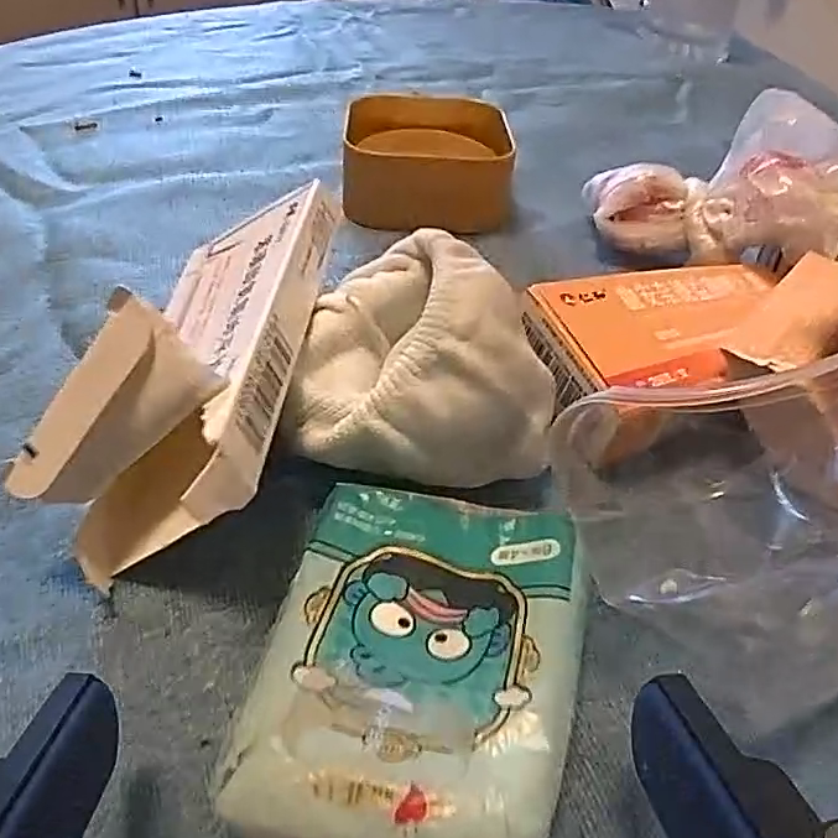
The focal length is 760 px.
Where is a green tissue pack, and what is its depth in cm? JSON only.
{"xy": [420, 695], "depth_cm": 12.6}
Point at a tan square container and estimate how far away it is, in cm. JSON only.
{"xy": [428, 162], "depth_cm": 24.8}
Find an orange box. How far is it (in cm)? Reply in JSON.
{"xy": [643, 336], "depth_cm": 18.8}
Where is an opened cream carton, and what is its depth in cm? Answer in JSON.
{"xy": [197, 385], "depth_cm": 13.9}
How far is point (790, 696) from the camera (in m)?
0.138
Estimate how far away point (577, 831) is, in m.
0.126
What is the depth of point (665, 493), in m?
0.182
